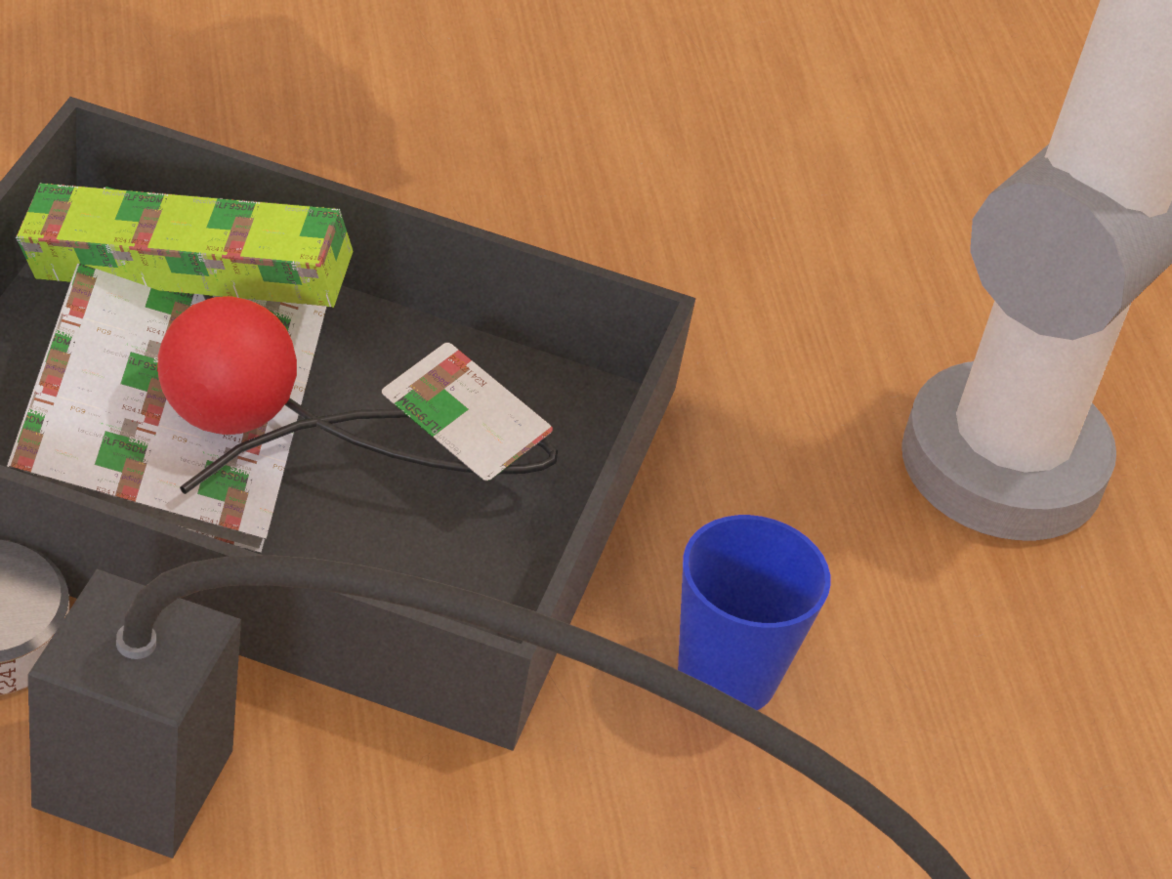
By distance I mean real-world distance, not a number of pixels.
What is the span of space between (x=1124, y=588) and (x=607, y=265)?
0.383 meters

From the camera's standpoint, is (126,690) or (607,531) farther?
(607,531)

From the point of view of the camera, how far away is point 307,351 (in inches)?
57.12

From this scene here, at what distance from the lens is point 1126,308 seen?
1.390 metres

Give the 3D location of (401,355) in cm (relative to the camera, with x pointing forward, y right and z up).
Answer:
(150.6, -11.0, 5.0)

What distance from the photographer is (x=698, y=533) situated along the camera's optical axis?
1321 millimetres

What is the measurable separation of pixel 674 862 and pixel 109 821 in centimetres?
28.4

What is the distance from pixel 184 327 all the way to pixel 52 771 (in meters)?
0.262

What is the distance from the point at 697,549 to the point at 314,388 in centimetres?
28.0

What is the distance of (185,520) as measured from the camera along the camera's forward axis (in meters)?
1.369

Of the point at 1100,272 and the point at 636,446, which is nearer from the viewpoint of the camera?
the point at 1100,272

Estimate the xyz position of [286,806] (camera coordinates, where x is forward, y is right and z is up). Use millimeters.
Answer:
(1269, -151, -185)

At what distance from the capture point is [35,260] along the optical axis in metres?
1.446

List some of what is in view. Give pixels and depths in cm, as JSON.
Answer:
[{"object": "card", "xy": [467, 411], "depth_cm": 141.6}, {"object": "box", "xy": [188, 243], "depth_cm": 141.1}]

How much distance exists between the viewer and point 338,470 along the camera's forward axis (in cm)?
143.3

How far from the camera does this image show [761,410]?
1.520m

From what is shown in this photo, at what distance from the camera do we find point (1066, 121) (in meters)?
1.320

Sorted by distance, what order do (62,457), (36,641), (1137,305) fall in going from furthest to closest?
(1137,305), (62,457), (36,641)
